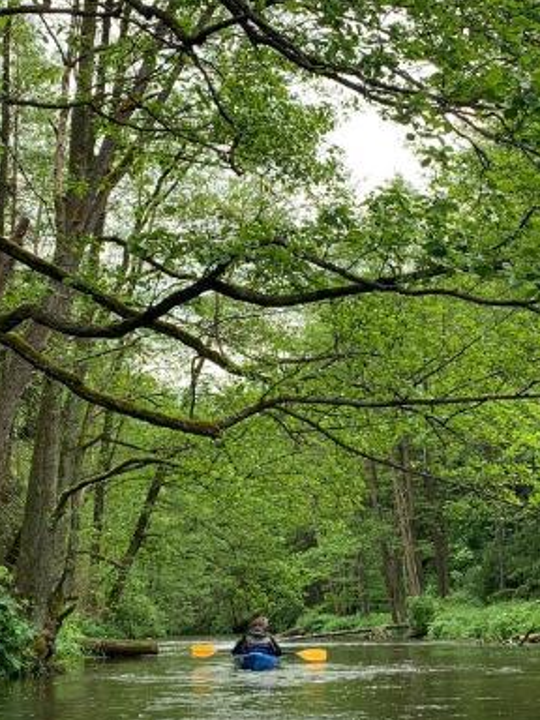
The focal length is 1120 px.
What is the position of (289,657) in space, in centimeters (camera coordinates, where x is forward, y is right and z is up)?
(2146, 37, -565)

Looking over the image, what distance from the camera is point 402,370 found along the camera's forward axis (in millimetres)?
8803

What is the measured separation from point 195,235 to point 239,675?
37.6ft

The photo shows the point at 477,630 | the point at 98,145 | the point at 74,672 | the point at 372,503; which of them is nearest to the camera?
the point at 98,145

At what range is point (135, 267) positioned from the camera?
1137 cm

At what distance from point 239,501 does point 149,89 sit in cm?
790

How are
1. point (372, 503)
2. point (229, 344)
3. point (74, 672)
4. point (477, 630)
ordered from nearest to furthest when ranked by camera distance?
1. point (229, 344)
2. point (74, 672)
3. point (477, 630)
4. point (372, 503)

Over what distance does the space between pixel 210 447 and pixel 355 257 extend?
7274mm

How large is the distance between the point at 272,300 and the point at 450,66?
174cm

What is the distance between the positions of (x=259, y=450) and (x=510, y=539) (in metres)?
22.3

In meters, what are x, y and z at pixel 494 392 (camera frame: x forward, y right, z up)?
(8.52, 1.70, -0.25)

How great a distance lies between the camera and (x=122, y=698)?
1298 centimetres

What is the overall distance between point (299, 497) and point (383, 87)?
12.2 metres

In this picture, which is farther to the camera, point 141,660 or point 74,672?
point 141,660

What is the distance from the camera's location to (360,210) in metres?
7.05

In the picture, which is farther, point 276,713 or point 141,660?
point 141,660

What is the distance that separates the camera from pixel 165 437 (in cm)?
2279

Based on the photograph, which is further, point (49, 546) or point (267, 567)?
point (267, 567)

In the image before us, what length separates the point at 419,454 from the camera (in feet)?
116

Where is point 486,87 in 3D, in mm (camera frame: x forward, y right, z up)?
(5770, 1120, 1414)

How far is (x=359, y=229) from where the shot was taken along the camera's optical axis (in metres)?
6.42

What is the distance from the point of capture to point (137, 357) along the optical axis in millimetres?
20210

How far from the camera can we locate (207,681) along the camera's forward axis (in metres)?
15.8
